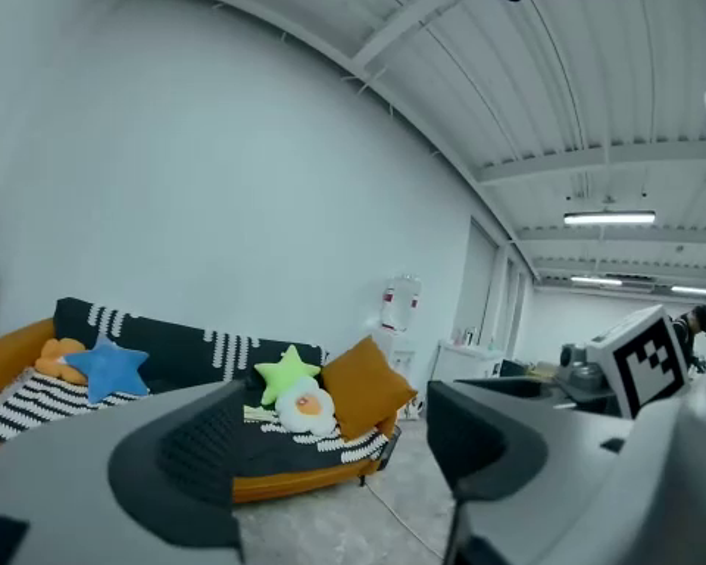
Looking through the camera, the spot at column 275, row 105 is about 117 cm away.
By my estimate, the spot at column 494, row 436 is 5 cm from the camera.
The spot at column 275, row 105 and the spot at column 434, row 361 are 281 cm apart.
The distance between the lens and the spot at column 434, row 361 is 241 cm.
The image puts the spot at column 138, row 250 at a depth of 81 cm.
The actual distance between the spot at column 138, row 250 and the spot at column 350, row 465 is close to 139 cm.
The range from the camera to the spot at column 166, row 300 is 91 cm.
